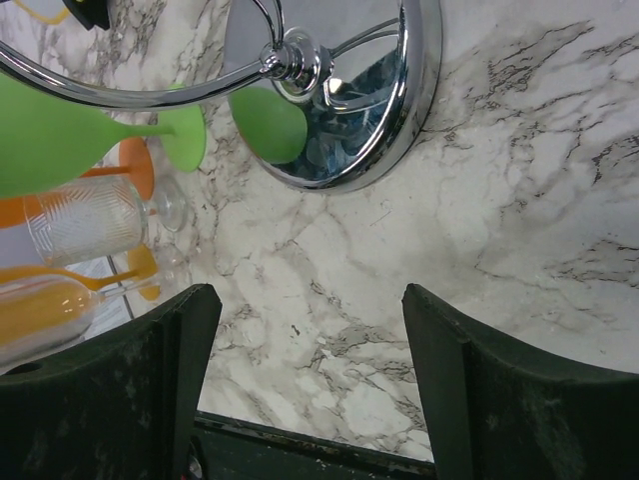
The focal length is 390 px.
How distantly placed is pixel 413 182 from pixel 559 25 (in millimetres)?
91

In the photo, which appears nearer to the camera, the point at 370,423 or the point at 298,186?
the point at 298,186

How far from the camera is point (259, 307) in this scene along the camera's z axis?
329 millimetres

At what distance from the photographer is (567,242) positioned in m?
0.169

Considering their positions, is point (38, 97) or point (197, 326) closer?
point (197, 326)

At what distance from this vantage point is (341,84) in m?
0.200

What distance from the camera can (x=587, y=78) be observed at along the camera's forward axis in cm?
15.2

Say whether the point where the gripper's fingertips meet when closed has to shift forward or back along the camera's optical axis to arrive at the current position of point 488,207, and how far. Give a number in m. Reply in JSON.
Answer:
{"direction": "forward", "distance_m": 0.039}

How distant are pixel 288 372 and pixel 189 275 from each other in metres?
0.147

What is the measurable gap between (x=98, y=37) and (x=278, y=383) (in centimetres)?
39.7

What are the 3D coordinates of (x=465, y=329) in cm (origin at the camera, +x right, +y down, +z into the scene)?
(3.5, 2.1, 9.5)

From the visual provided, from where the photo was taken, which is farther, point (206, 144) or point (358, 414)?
point (206, 144)

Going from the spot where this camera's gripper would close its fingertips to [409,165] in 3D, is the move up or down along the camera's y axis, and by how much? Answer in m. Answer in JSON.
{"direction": "up", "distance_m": 0.061}

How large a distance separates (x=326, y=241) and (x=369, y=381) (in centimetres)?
9.9

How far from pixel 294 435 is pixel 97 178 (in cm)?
27.4

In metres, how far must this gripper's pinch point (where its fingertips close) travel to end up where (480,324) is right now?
0.068

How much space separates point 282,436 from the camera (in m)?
0.352

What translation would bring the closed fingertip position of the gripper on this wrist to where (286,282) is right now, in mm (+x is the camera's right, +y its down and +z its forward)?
(-22, 11, 150)

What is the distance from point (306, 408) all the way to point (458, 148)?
237 mm

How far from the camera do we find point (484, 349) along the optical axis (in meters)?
0.083

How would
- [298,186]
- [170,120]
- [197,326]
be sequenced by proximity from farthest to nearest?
[170,120] → [298,186] → [197,326]

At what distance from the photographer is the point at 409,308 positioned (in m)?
0.138

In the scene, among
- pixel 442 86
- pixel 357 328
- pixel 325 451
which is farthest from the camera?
pixel 325 451

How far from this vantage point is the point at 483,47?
0.569 ft

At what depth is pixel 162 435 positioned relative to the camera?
10.0cm

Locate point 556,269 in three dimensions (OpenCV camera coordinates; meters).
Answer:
(0.105, 0.012, 0.174)

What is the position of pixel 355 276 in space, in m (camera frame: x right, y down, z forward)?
(0.021, 0.022, 0.252)
